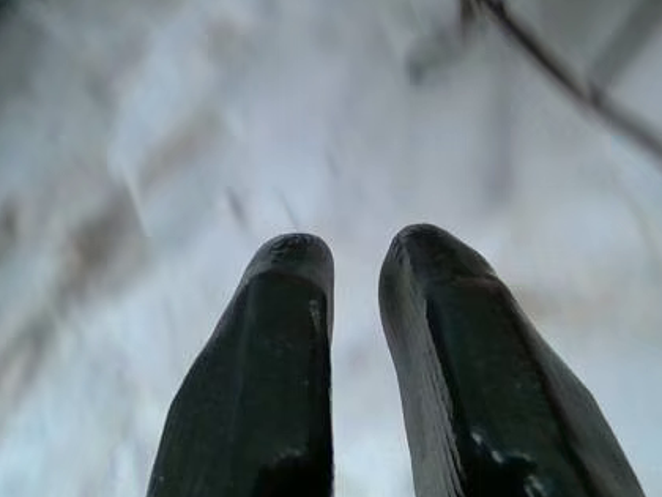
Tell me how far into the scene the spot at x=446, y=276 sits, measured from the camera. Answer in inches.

approximately 3.1 inches

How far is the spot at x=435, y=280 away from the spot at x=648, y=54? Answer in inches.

approximately 42.1 inches

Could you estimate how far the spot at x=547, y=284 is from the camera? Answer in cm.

approximately 90.2 centimeters

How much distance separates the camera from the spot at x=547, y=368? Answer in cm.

approximately 6.5 centimeters

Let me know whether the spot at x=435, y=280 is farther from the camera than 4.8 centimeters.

yes

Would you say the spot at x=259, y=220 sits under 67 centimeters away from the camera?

no

